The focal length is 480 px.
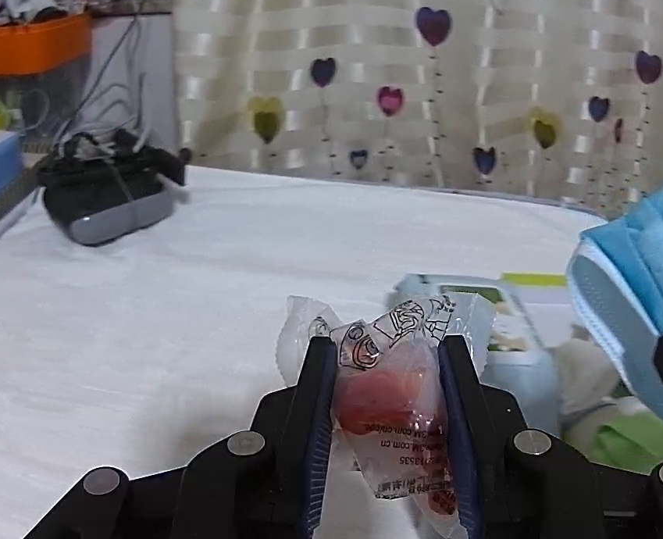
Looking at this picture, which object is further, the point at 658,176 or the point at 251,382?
the point at 658,176

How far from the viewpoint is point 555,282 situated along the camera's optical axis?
420mm

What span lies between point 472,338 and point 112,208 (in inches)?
16.64

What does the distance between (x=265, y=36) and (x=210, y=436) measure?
1.866 ft

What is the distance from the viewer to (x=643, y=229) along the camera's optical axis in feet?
0.394

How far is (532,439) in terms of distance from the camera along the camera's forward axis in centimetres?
7.6

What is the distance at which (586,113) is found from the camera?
699mm

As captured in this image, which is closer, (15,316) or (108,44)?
(15,316)

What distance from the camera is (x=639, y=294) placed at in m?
0.119

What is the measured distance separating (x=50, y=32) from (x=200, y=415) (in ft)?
2.095

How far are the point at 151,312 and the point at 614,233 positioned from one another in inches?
14.17

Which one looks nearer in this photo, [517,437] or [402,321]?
[517,437]

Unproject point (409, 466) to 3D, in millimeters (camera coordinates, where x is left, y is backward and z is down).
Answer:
(-17, -102, 45)

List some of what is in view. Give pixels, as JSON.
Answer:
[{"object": "clear sachet", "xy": [389, 383]}]

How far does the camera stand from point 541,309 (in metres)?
0.424

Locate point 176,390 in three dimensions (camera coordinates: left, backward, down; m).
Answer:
(0.112, -0.328, 0.088)

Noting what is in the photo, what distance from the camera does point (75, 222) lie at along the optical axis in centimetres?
43.2

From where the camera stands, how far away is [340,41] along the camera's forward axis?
26.07 inches
